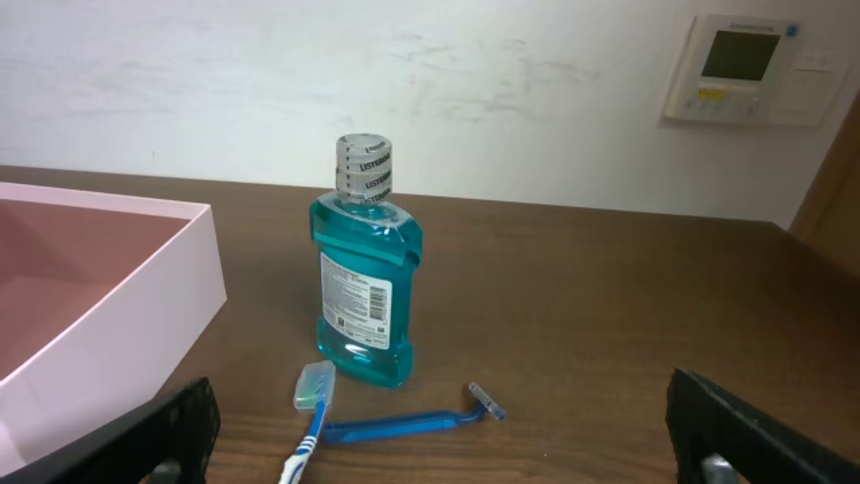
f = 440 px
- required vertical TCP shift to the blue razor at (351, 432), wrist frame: down 150 millimeters
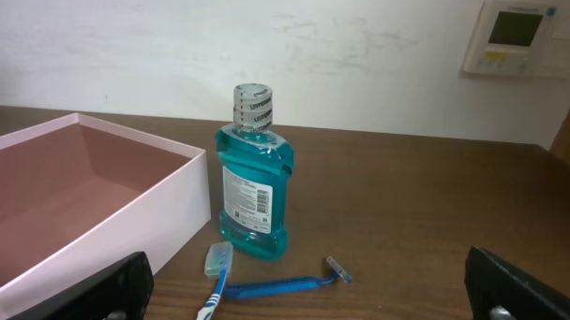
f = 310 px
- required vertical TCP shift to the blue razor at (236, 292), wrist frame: down 150 millimeters
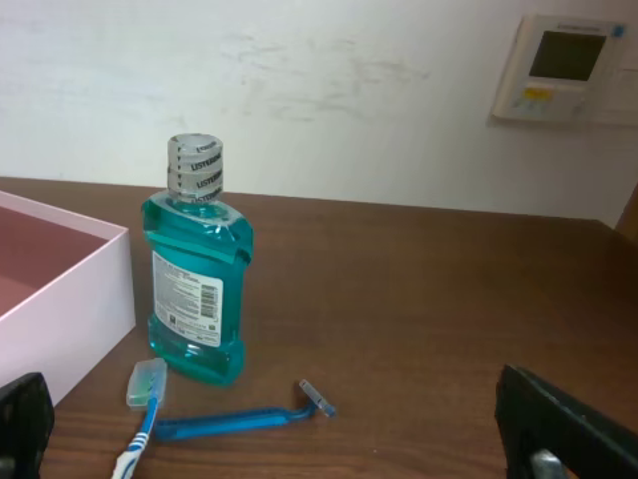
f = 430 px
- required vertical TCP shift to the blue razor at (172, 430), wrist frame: down 151 millimeters
